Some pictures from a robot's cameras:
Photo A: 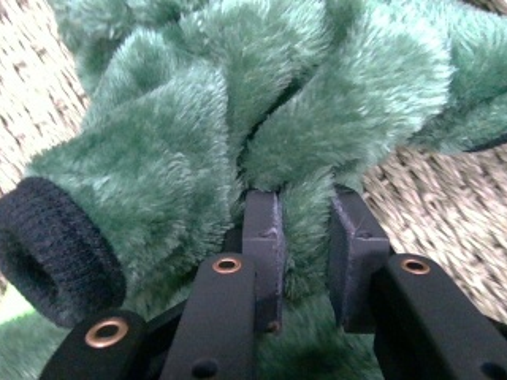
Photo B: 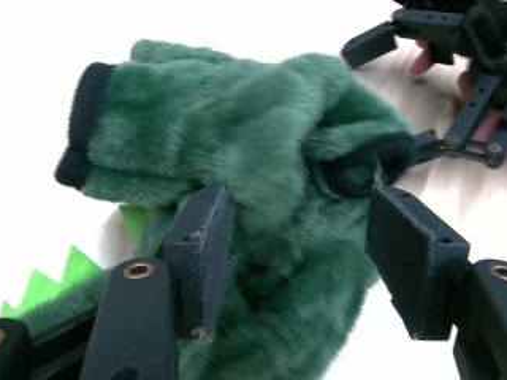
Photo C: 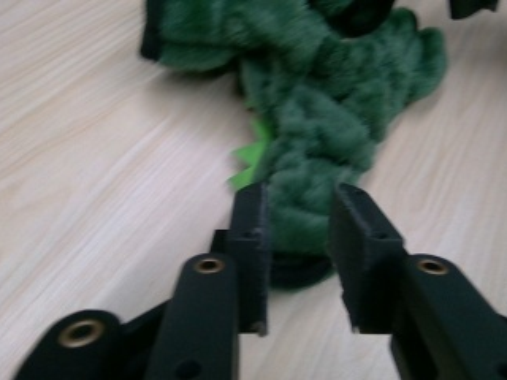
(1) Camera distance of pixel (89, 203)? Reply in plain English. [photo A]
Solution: The depth of pixel (89, 203) is 8cm.
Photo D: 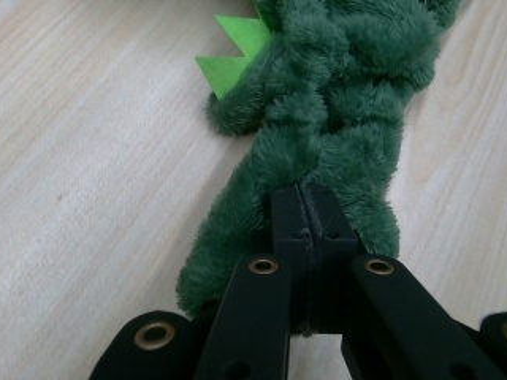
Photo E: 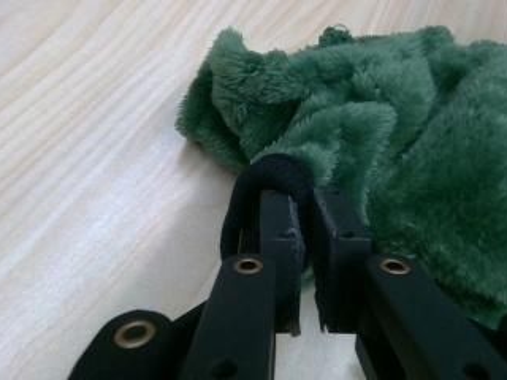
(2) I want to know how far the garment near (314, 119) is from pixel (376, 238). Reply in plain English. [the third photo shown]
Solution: From the garment near (314, 119) to pixel (376, 238) it is 13cm.
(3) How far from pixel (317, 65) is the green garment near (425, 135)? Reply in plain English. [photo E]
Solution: The distance separating the green garment near (425, 135) and pixel (317, 65) is roughly 5cm.
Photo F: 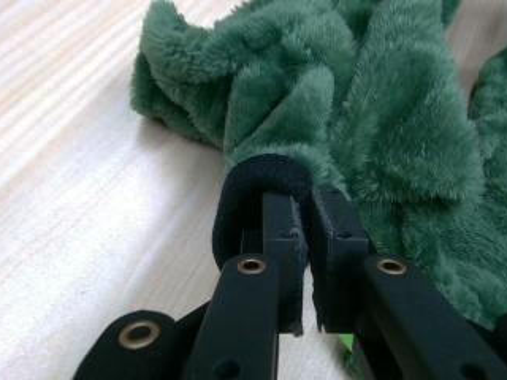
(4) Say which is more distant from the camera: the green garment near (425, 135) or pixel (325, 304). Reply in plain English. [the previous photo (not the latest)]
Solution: Looking at the green garment near (425, 135) and pixel (325, 304), the one further back is the green garment near (425, 135).
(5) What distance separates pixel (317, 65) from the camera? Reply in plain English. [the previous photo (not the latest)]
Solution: The camera sees pixel (317, 65) at a depth of 13cm.
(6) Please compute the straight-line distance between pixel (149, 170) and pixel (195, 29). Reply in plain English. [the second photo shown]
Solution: Straight-line distance, pixel (149, 170) to pixel (195, 29): 17cm.
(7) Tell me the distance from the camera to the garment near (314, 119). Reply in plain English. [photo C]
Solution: From the lens, the garment near (314, 119) is about 19cm away.
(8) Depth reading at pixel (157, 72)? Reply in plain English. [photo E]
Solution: From where the picture was taken, pixel (157, 72) is about 17cm away.
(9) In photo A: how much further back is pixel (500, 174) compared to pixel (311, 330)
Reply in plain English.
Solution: The extra depth of pixel (500, 174) over pixel (311, 330) is 3cm.
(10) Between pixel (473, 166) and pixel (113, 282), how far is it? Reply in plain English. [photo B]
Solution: Straight-line distance, pixel (113, 282) to pixel (473, 166): 27cm.
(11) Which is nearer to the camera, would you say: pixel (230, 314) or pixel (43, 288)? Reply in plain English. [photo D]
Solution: Of pixel (230, 314) and pixel (43, 288), the lower depth value goes to pixel (230, 314).
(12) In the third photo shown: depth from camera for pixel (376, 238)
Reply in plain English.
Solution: In camera coordinates, pixel (376, 238) has a depth of 8cm.
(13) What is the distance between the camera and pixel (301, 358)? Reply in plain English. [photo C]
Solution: The distance from the camera to pixel (301, 358) is 16cm.
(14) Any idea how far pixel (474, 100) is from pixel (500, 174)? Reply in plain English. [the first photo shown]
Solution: The distance of pixel (474, 100) from pixel (500, 174) is about 6cm.
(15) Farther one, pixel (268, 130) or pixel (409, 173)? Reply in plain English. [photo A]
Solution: Depth comparison of pixel (268, 130) and pixel (409, 173): the farther is pixel (409, 173).
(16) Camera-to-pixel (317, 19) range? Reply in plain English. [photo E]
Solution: As far as I can tell, pixel (317, 19) is 21cm from the camera.
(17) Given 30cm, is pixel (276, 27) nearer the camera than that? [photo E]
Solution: Yes
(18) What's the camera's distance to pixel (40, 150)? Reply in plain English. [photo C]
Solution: Seen from the camera, pixel (40, 150) lies at a depth of 19cm.
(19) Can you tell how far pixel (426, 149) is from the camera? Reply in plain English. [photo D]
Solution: Looking through the camera, pixel (426, 149) is about 13cm away.
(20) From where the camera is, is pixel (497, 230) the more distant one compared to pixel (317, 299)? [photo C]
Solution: Yes
